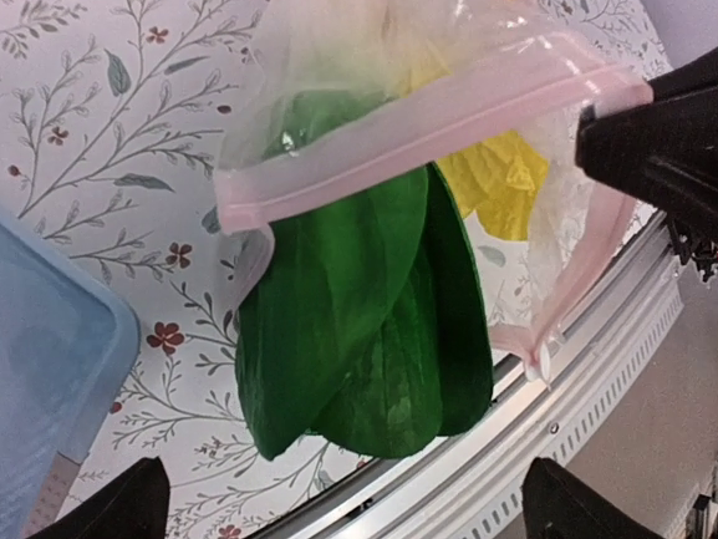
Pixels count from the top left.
I need to know if point (x=173, y=295) is closer than 500 mm to the camera. True or false? -> True.
Tell me which of point (x=20, y=296) and point (x=648, y=202) is more distant from the lens. -> Point (x=20, y=296).
distance from camera to point (x=205, y=452) in mm? -> 219 mm.
What's the z-distance of point (x=179, y=151) from the camera in mm? -> 222 mm.
Distance of point (x=673, y=517) from the lens in mm? -> 448 mm.
Give me the range from the camera to point (x=11, y=502). I need it in mm. -> 166 mm.
In the actual world, point (x=205, y=452) is how far from point (x=648, y=202) in mm? -> 241 mm.
